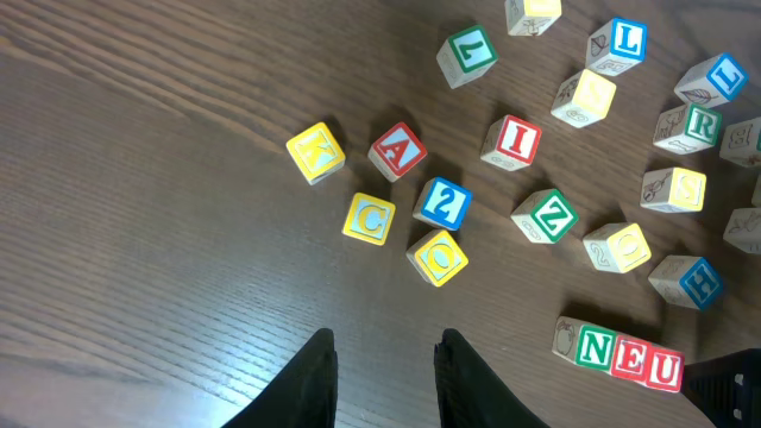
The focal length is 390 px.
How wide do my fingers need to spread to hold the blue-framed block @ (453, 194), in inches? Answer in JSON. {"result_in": 1.2}
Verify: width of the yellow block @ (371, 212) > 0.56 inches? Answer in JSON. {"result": true}
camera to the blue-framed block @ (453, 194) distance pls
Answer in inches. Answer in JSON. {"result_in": 10.7}
